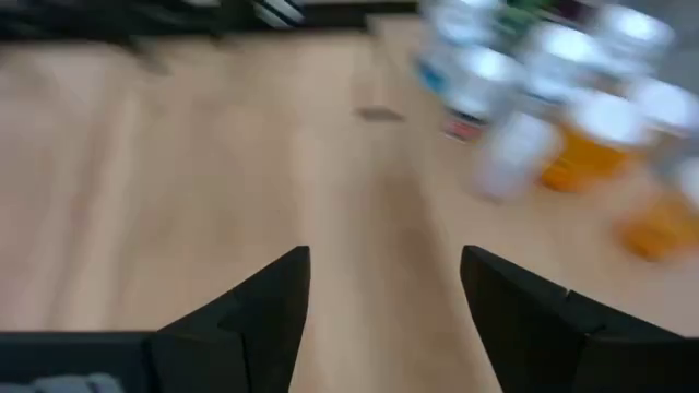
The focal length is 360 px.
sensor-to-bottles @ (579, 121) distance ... 12.4 inches
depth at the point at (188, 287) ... 14.1 inches
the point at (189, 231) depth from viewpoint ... 15.3 inches
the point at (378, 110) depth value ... 19.6 inches
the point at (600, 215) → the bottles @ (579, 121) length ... 7.5 inches
